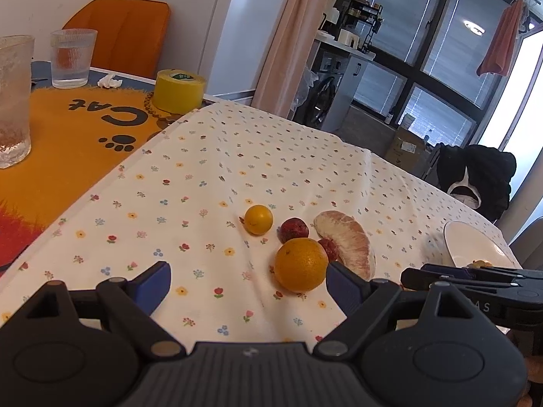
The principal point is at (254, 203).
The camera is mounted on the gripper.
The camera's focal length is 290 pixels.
Assuming the axes x forward, y right, z down, what is the location of the small yellow citrus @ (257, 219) in metres relative to the camera?
[0.241, 0.006, 0.018]
If the camera's axes are x forward, y right, z down, what are the coordinates of the yellow tape roll relative to the camera, in metres?
[0.387, -0.104, -0.158]
Please provide the camera-relative position of the peeled segment as an (x, y, z) triple in metres, using the convention x forward, y right, z down.
[0.272, 0.085, 0.028]
